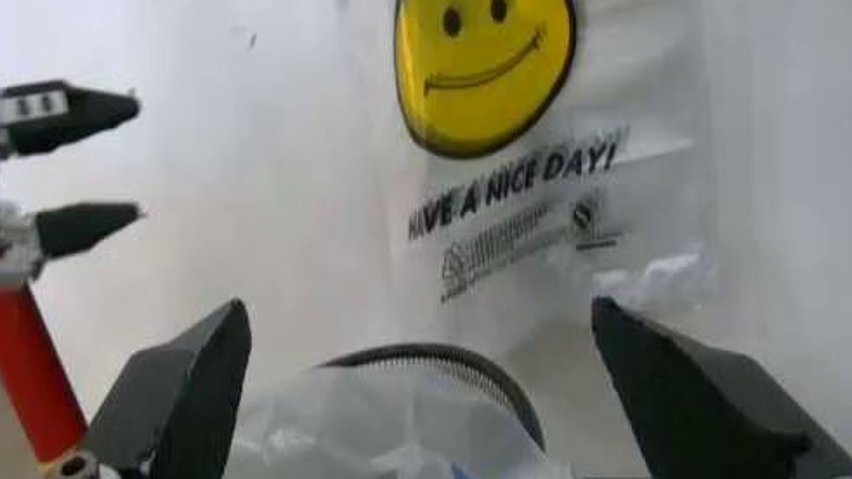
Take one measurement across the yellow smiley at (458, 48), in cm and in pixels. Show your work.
Actual size: about 14.0 cm
Opposite edges: (394, 48), (573, 48)
Apparent size = 573 - 394 = 179 px
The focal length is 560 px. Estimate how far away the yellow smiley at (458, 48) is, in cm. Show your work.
Depth = focal length * actual size / apparent size = 560 * 14.0 / 179 = 43.8 cm
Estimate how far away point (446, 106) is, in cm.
41.7
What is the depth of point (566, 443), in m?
0.558
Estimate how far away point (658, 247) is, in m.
0.437
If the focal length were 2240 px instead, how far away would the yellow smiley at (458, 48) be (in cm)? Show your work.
Depth = focal length * actual size / apparent size = 2240 * 14.0 / 179 = 175.2 cm
